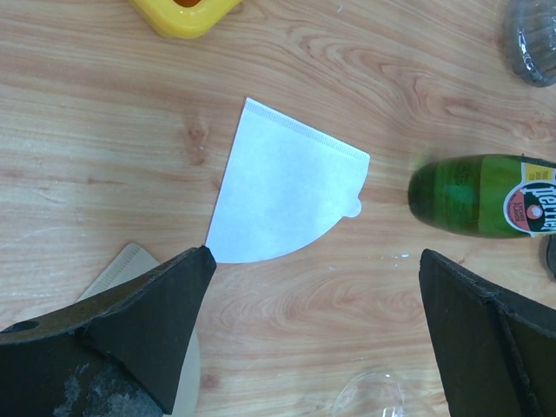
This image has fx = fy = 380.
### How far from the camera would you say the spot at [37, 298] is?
23.0 centimetres

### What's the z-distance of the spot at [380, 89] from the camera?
31.8 centimetres

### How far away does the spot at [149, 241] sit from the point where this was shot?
25.3 centimetres

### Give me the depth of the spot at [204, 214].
26.6 centimetres

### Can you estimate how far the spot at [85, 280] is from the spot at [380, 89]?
26.5 centimetres

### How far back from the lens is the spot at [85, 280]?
23.9 centimetres

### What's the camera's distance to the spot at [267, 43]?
27.6 centimetres

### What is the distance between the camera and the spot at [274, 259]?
28.9 centimetres

